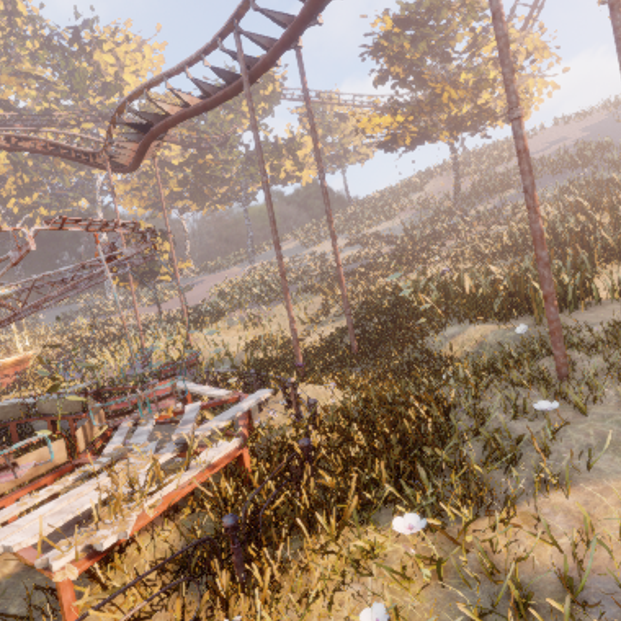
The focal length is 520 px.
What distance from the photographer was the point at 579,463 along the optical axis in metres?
5.48

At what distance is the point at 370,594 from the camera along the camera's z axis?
4.48 m

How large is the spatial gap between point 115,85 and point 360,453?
59977 millimetres

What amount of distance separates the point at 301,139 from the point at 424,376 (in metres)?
47.1

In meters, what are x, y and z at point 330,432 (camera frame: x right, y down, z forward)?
(0.24, 1.74, 7.71)

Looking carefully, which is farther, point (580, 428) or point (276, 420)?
point (276, 420)

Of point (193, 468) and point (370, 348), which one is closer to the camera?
point (193, 468)

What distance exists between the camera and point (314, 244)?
2195 inches

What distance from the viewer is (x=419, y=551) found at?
485 centimetres

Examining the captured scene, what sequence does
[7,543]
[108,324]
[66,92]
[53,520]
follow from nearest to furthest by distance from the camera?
[7,543], [53,520], [108,324], [66,92]

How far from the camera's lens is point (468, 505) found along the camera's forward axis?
5386mm

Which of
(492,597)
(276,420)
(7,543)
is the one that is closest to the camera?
(492,597)

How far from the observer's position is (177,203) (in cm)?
6348

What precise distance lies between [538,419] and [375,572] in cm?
312

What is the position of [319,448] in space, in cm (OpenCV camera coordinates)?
(7, 197, 768)

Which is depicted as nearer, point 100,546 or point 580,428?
point 100,546

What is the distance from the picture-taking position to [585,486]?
5.08 meters

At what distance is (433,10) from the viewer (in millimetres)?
30734

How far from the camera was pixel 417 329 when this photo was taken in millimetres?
14155

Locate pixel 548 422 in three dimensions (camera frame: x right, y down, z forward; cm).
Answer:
(257, 122, 623)

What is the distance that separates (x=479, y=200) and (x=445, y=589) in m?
41.2

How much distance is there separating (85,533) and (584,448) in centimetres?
513

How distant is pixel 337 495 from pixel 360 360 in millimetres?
9402
